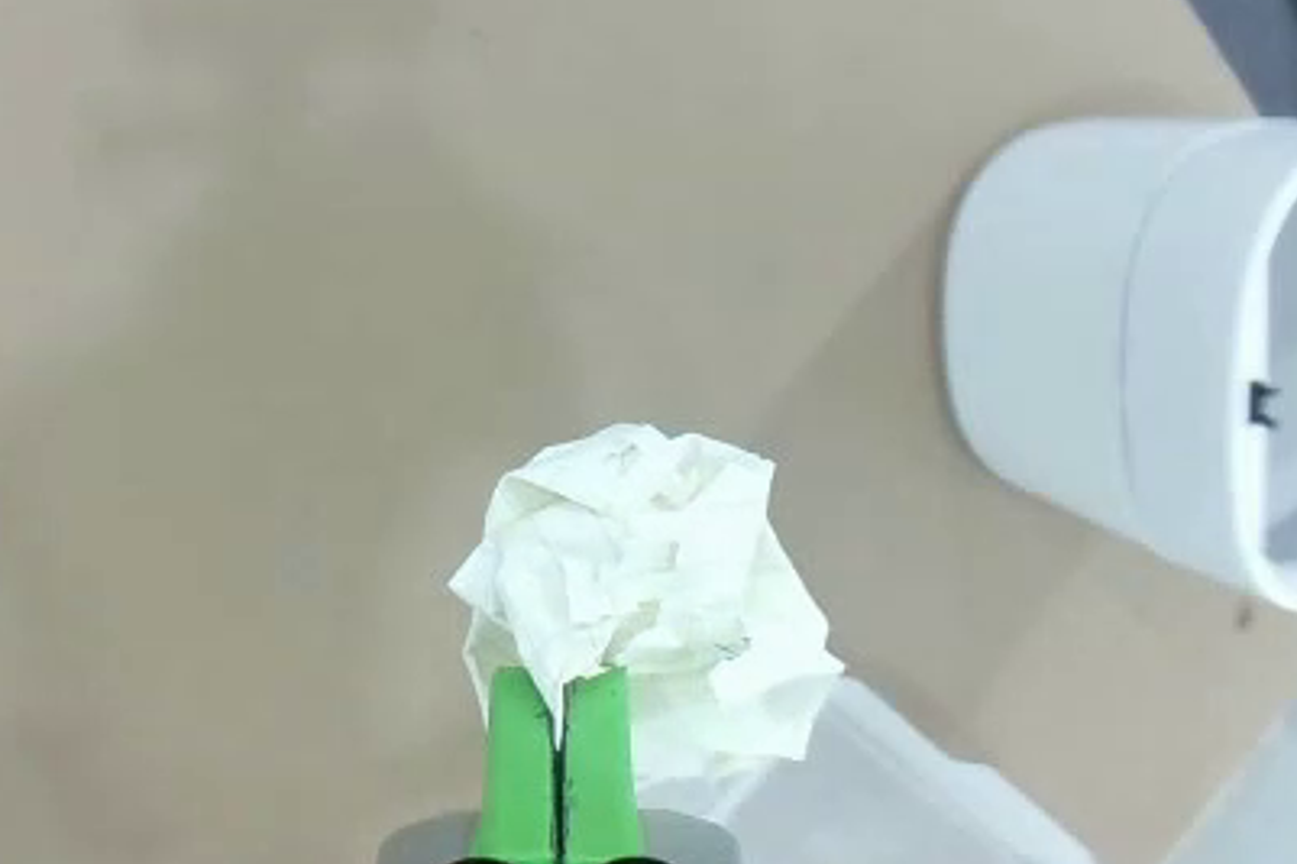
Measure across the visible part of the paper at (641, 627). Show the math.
Physical span ≈ 4.4 cm
Edges: (579, 442), (690, 773)
Apparent span = sqrt((690 - 579)^2 + (773 - 442)^2) = 349 px
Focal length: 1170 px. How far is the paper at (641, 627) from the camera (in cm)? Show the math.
Distance = focal length * physical span / apparent span = 1170 * 4.4 / 349 = 14.8 cm
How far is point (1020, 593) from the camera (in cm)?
41.5
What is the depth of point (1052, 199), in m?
0.321
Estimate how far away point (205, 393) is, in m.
0.319
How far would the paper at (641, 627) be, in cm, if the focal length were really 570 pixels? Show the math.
Distance = focal length * physical span / apparent span = 570 * 4.4 / 349 = 7.2 cm
